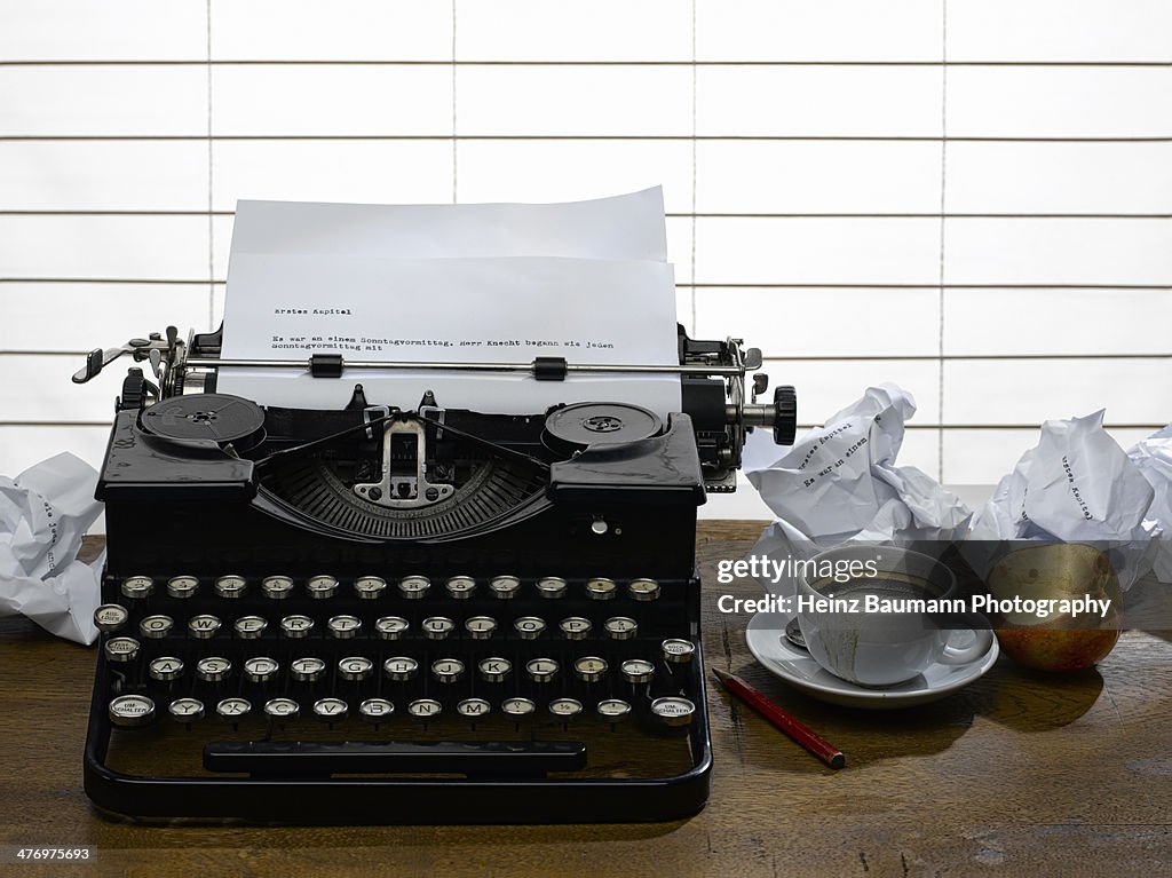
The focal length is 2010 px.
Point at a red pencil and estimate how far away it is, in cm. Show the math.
Location: (782, 720)
Edges: (713, 669), (844, 765)
Span in pixels = sqrt((844 - 713)^2 + (765 - 669)^2) = 162 px
Physical span ≈ 7.1 cm
Distance from the camera = focal length * physical span / span in pixels = 2010 * 7.1 / 162 = 88.1 cm
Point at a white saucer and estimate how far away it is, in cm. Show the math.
Location: (845, 690)
Edges: (749, 650), (979, 679)
Span in pixels = sqrt((979 - 749)^2 + (679 - 650)^2) = 232 px
Physical span ≈ 10.2 cm
Distance from the camera = focal length * physical span / span in pixels = 2010 * 10.2 / 232 = 88.4 cm
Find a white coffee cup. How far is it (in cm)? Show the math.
Location: (881, 631)
Edges: (797, 593), (991, 642)
Span in pixels = sqrt((991 - 797)^2 + (642 - 593)^2) = 200 px
Physical span ≈ 8.7 cm
Distance from the camera = focal length * physical span / span in pixels = 2010 * 8.7 / 200 = 87.4 cm
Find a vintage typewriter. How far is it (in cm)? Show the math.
Location: (408, 596)
Edges: (97, 621), (695, 579)
Span in pixels = sqrt((695 - 97)^2 + (621 - 579)^2) = 599 px
Physical span ≈ 26.0 cm
Distance from the camera = focal length * physical span / span in pixels = 2010 * 26.0 / 599 = 87.2 cm
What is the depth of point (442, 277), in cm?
104.0
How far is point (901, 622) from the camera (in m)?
0.85
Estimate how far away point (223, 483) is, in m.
0.86
